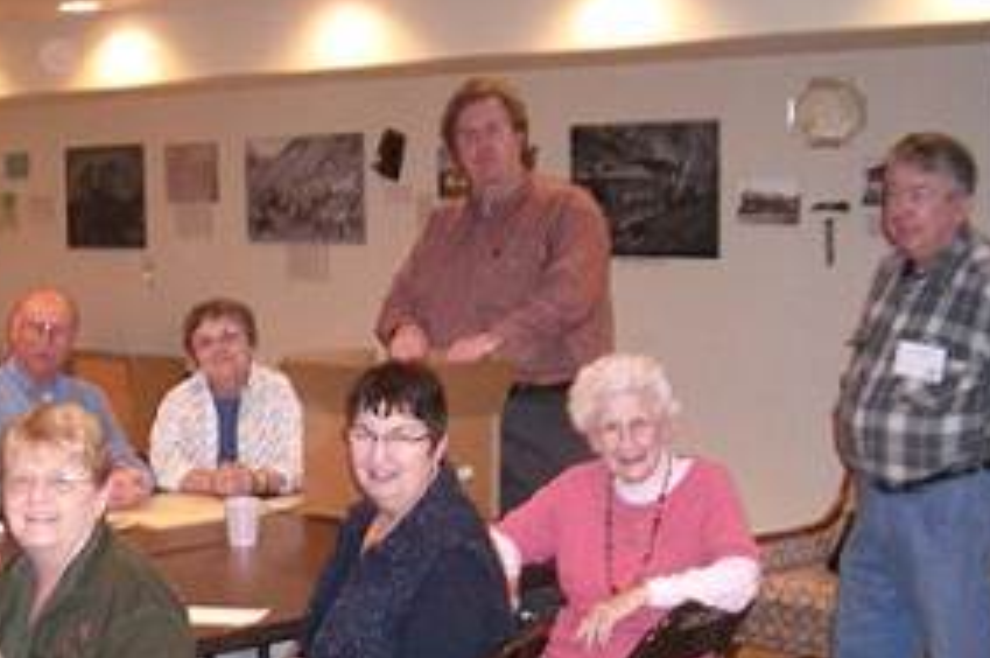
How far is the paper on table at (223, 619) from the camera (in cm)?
422.3
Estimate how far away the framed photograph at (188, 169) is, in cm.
959.0
